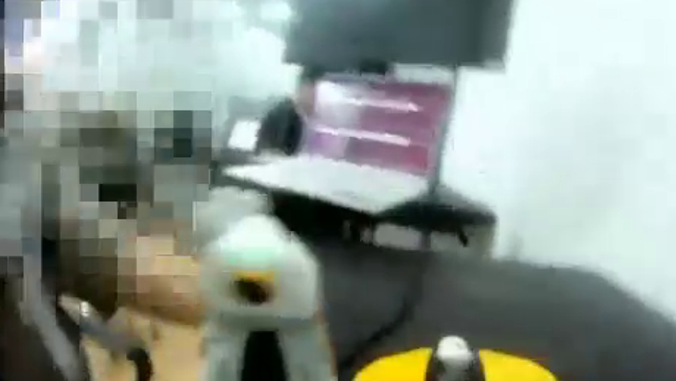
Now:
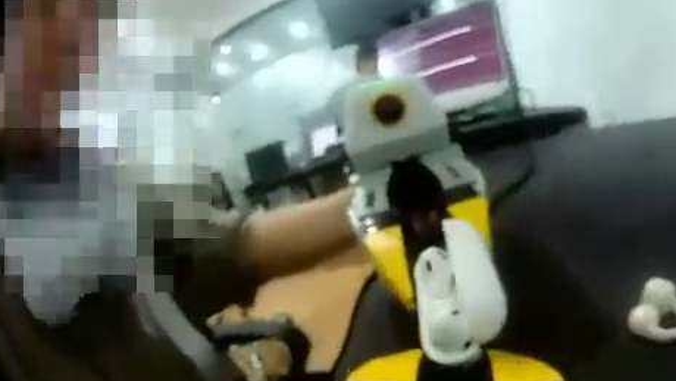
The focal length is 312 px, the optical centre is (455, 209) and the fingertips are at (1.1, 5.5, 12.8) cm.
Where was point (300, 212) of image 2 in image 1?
[162, 266]
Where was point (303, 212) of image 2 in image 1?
[164, 269]
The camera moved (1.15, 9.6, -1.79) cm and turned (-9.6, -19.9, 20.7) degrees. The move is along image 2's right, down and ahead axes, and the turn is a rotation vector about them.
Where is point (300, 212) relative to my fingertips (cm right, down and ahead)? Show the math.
Same point in image 1: (162, 266)
Lens distortion: too large to triangulate
Depth ≈ 31.3 cm
Right of the camera ≈ -17.0 cm
Down from the camera ≈ 0.3 cm
From the fingertips = (right, down, depth) − fingertips = (-17.0, 0.3, 31.3) − (1.1, 5.5, 12.8) = (-18.1, -5.2, 18.5) cm
Would the fingertips close on that exact spot? no
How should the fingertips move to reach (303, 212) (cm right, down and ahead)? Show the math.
Same point in image 1: (164, 269)
Lens distortion: too large to triangulate
Depth ≈ 31.3 cm
Right of the camera ≈ -16.6 cm
Down from the camera ≈ 0.3 cm
From the fingertips = (right, down, depth) − fingertips = (-16.6, 0.3, 31.3) − (1.1, 5.5, 12.8) = (-17.7, -5.2, 18.5) cm
Would the fingertips close on that exact spot? no
